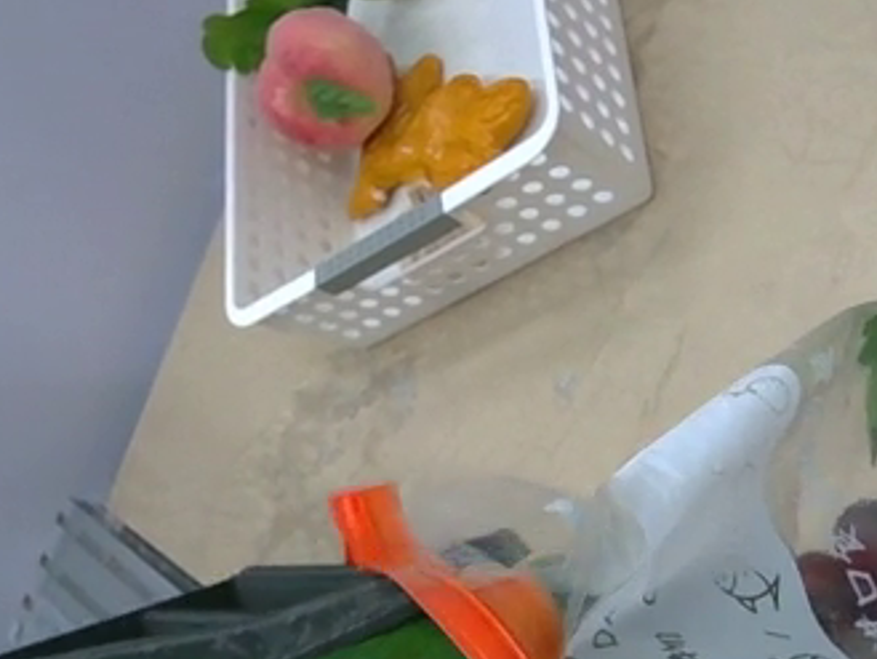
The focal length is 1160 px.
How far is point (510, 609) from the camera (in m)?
0.131
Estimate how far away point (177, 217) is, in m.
0.765
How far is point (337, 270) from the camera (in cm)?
51.8
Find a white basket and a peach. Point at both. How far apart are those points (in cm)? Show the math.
White basket: at (337, 278), depth ≈ 52.0 cm
Peach: at (321, 78), depth ≈ 58.2 cm
Gap across the image ≈ 10.9 cm
Depth gap = 58.2 - 52.0 = 6.2 cm
Total distance = √(gap across the image² + depth gap²) = √(10.9² + 6.2²) = 12.5 cm
